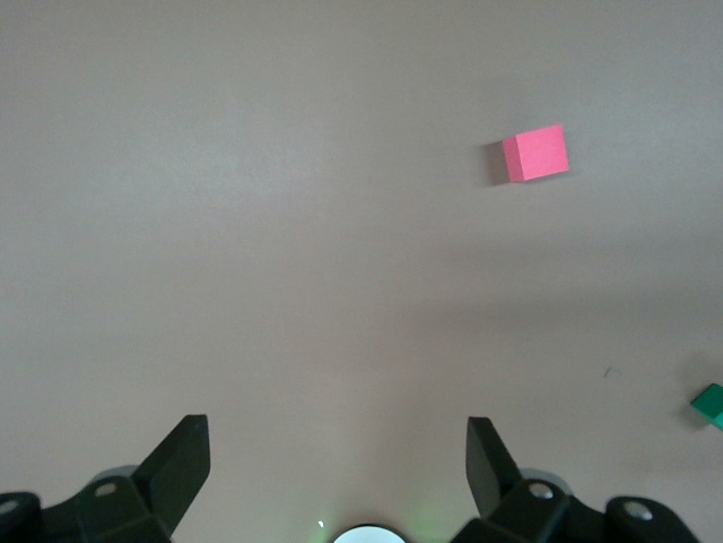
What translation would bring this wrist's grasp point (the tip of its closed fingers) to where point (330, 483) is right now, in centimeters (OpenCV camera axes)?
(-4.7, 27.9, 55.4)

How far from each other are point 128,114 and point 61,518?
64.9 centimetres

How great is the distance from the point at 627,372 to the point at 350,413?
434mm

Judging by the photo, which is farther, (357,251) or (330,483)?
(330,483)

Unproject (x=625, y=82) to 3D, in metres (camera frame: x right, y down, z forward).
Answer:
(0.358, -0.267, 0.597)

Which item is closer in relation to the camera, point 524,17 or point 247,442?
point 524,17

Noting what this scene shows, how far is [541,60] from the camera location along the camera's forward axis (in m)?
0.59

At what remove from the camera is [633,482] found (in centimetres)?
70.4

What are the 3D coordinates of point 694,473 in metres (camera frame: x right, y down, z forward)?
(0.529, 0.316, 0.698)

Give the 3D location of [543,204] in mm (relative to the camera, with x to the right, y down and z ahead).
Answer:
(258, -104, 629)

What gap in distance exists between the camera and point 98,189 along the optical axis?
0.64 m

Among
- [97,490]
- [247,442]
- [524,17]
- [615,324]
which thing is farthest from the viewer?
[247,442]

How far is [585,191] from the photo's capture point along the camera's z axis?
0.62 metres

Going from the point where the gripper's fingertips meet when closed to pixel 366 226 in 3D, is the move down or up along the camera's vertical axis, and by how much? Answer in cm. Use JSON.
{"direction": "up", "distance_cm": 13.4}

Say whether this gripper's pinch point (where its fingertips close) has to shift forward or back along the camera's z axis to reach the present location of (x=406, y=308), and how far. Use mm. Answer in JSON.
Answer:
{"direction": "forward", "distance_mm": 498}

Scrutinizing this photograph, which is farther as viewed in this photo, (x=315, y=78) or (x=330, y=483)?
(x=330, y=483)

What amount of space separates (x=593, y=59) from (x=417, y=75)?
241 mm

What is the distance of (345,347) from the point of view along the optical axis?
67.6cm

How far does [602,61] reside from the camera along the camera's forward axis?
1.947 ft

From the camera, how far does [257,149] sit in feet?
2.05

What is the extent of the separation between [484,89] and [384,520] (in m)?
0.69

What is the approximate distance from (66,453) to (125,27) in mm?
669

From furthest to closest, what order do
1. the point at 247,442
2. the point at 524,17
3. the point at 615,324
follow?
the point at 247,442 → the point at 615,324 → the point at 524,17

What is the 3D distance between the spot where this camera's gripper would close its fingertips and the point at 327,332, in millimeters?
510

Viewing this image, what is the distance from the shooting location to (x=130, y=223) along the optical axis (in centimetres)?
64.9

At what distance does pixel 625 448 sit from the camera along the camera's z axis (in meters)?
0.69

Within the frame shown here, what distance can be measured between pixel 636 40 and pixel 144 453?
962 mm
